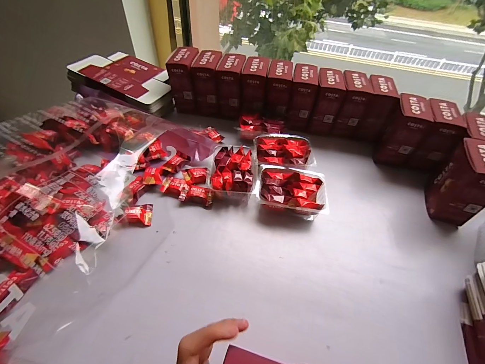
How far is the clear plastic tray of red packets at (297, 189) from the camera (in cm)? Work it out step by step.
Edges: (255, 193), (328, 203)
True span ≈ 13.3 cm
Apparent span = √((328 − 255)² + (203 − 193)²) = 74 px
Focal length ≈ 240 px
Distance = focal length × true span / apparent span = 240 × 13.3 / 74 = 43.1 cm
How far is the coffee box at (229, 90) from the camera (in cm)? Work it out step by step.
Edges: (232, 53), (225, 118)
True span ≈ 15.8 cm
Apparent span = √((232 − 225)² + (118 − 53)²) = 65 px
Distance = focal length × true span / apparent span = 240 × 15.8 / 65 = 58.3 cm
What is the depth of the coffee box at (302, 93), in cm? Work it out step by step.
Edges: (308, 64), (297, 131)
True span ≈ 16.0 cm
Apparent span = √((308 − 297)² + (131 − 64)²) = 68 px
Distance = focal length × true span / apparent span = 240 × 16.0 / 68 = 56.5 cm
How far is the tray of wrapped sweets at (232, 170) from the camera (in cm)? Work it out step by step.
Edges: (232, 146), (232, 199)
True span ≈ 10.3 cm
Apparent span = 199 − 146 = 53 px
Distance = focal length × true span / apparent span = 240 × 10.3 / 53 = 46.6 cm
